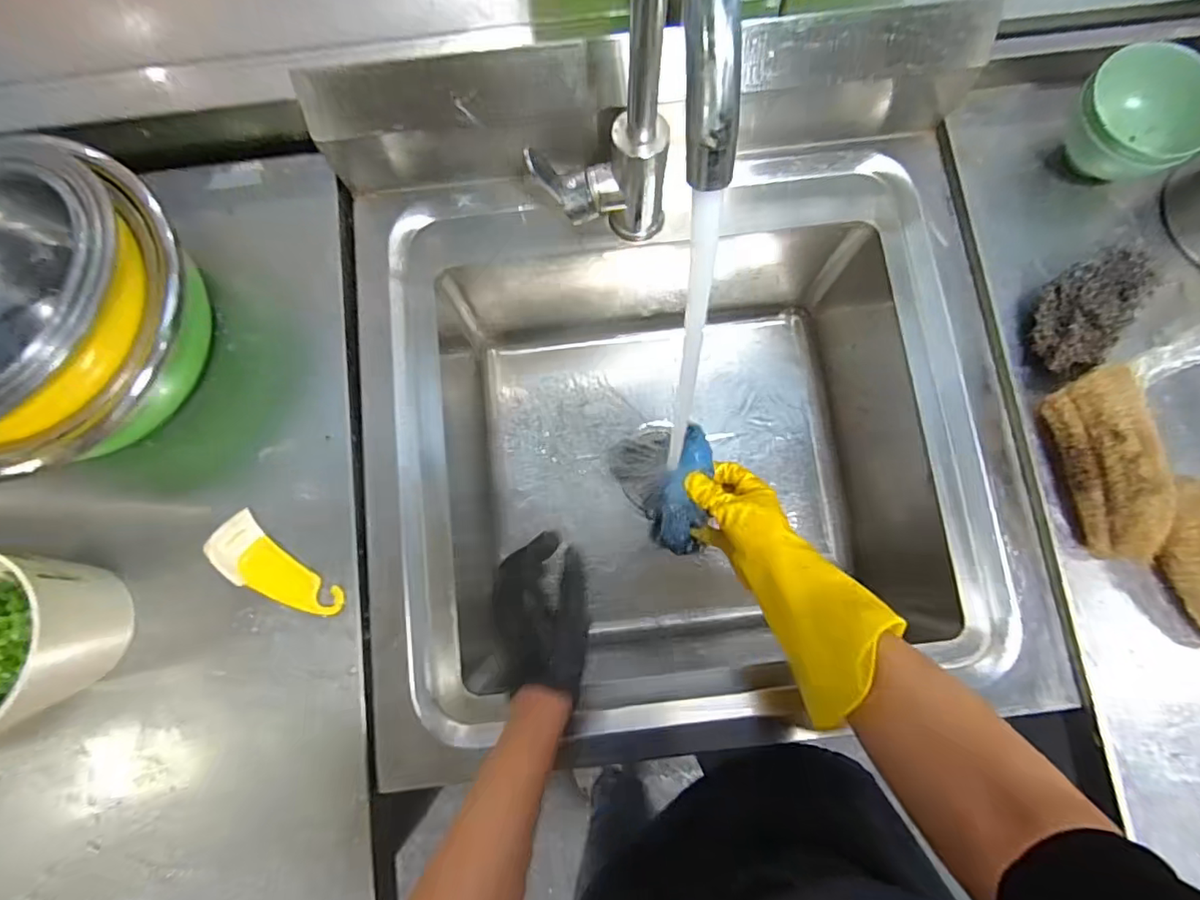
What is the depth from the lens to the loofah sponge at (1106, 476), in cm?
46.0
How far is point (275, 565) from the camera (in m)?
0.47
